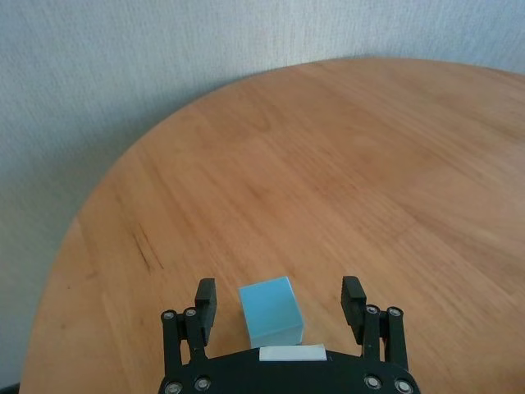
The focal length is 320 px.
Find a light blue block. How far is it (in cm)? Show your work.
Position in the image: (272, 312)
Edges: (245, 320), (299, 308)
Span in pixels = sqrt((299 - 245)**2 + (320 - 308)**2) = 55 px
Physical span ~ 3.0 cm
Depth = focal length * physical span / span in pixels = 320 * 3.0 / 55 = 17.5 cm
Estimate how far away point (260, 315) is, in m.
0.174
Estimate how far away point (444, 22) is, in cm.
45.9
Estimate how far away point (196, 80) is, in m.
0.411
